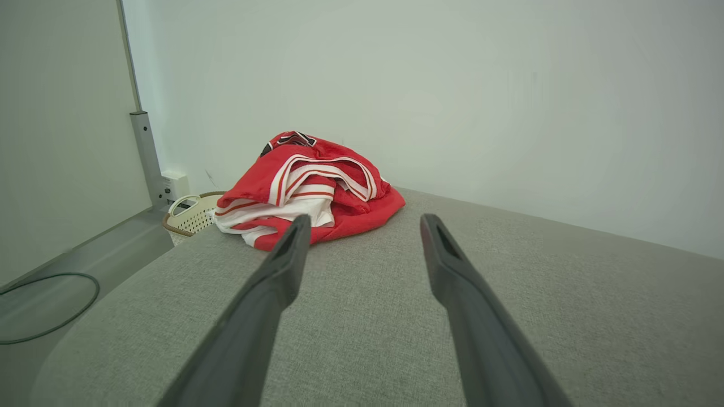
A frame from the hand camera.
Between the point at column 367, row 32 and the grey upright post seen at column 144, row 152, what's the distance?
Approx. 687 mm.

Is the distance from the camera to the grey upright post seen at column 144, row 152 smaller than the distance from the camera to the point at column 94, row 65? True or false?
False.

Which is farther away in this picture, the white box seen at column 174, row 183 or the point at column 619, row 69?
The white box seen at column 174, row 183.

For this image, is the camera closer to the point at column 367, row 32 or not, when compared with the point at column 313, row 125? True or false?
True.

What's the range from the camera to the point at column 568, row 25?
Approx. 499 mm.

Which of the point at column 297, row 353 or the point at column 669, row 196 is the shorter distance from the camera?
The point at column 297, row 353.

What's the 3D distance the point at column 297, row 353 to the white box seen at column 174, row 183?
Approx. 819 mm.

